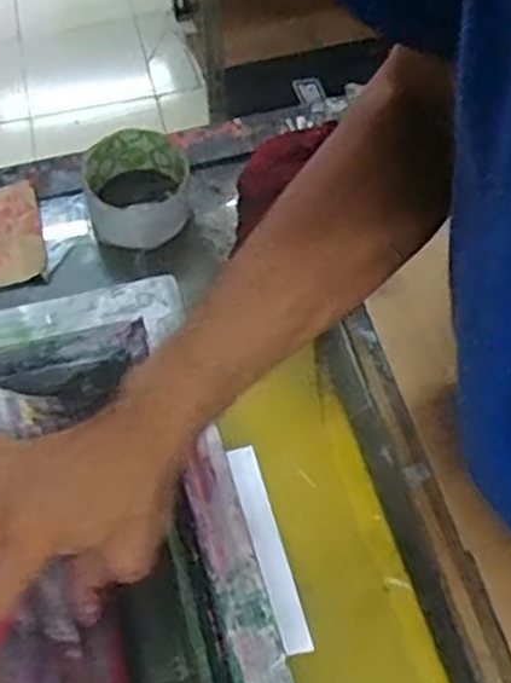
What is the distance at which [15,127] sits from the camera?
1.79 m

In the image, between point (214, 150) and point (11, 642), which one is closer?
point (11, 642)

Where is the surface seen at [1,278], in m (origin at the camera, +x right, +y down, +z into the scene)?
(-0.188, -0.046, 0.563)

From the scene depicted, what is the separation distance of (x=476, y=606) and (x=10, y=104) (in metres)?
1.81

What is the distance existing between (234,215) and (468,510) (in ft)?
0.86

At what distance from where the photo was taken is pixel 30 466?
15.88 inches

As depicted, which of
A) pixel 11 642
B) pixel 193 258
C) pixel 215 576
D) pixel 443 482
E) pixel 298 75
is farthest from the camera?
pixel 298 75

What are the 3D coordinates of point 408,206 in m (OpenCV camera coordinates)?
(0.080, -0.072, 0.415)

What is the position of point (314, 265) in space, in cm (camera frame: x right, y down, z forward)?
(3.1, -4.0, 41.2)

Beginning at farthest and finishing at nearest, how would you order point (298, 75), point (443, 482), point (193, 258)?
point (298, 75) → point (193, 258) → point (443, 482)

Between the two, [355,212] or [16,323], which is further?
[16,323]

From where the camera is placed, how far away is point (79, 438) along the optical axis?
408mm

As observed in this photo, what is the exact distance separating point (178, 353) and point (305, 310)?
0.07m

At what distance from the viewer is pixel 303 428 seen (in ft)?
1.84

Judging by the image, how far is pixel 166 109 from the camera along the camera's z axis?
5.697 feet

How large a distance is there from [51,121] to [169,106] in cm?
33.5

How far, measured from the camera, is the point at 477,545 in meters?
0.49

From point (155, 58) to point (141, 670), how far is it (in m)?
1.69

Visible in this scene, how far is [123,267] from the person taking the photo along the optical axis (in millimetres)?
579

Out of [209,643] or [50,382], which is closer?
[209,643]

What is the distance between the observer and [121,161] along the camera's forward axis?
602mm

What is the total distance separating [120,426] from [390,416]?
204mm

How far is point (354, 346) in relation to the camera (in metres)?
0.56
